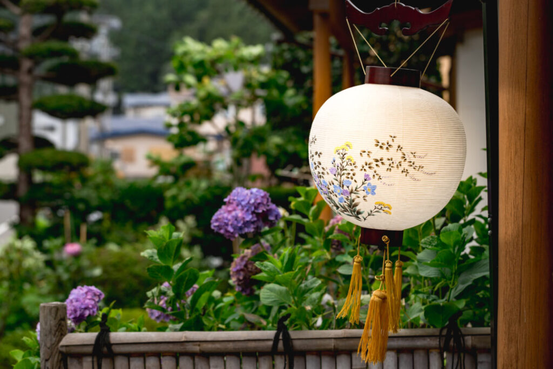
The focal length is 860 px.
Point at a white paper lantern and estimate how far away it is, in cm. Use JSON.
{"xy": [387, 154], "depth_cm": 159.2}
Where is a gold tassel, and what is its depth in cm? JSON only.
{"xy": [376, 328], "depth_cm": 171.4}
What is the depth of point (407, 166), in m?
1.594
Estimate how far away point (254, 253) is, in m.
2.130
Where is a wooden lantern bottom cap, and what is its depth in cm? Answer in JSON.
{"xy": [377, 237], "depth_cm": 170.2}
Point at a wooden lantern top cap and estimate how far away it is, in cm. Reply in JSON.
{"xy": [391, 79], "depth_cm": 163.6}
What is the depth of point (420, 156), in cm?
159.6
